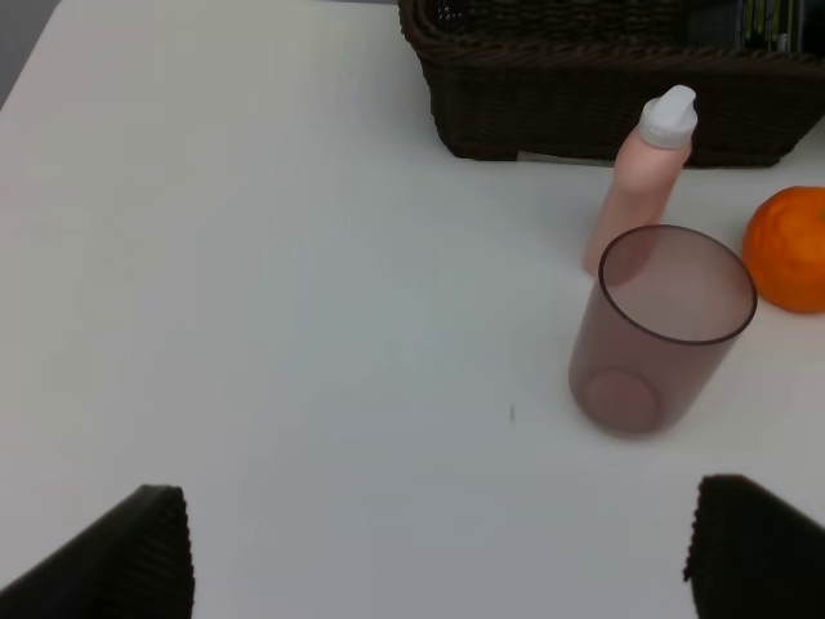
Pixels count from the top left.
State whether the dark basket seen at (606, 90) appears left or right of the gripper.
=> right
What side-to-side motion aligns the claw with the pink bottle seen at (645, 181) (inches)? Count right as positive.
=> +4.6
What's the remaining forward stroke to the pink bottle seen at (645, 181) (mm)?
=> 302
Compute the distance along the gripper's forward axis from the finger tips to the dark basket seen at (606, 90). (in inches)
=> 14.8
